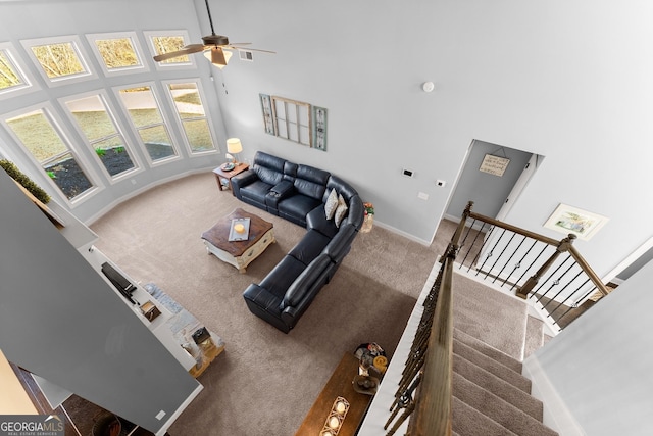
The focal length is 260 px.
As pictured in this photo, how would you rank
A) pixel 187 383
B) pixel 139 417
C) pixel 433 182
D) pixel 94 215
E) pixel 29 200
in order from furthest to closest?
pixel 94 215 → pixel 433 182 → pixel 187 383 → pixel 139 417 → pixel 29 200

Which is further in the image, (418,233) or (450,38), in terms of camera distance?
(418,233)

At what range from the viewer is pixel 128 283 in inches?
108

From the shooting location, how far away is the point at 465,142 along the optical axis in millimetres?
3994

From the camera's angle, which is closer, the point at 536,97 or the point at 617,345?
the point at 617,345

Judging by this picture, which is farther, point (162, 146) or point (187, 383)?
point (162, 146)

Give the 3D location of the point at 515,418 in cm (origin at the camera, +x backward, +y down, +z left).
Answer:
(-195, 150, -142)

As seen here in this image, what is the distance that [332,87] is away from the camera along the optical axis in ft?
15.5

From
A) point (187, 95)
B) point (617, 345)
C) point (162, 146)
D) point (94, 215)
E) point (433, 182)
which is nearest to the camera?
point (617, 345)

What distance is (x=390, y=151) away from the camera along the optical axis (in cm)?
477

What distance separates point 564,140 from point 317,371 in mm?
4444

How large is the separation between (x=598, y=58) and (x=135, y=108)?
9.19 metres

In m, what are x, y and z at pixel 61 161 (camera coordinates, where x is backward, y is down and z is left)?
(-5.07, -1.10, 5.17)

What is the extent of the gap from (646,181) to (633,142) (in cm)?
53

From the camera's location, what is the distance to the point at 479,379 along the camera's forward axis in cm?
225

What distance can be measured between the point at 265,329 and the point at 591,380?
11.9ft

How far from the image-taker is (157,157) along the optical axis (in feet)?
22.0

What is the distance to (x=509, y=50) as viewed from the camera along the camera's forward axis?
318cm

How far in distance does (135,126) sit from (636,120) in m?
8.30

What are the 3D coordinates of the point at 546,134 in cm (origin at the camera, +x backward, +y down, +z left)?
(-339, -109, -287)

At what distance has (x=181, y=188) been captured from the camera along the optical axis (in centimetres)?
668

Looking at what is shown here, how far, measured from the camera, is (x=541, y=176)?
3.64 metres

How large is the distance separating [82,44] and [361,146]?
5376mm
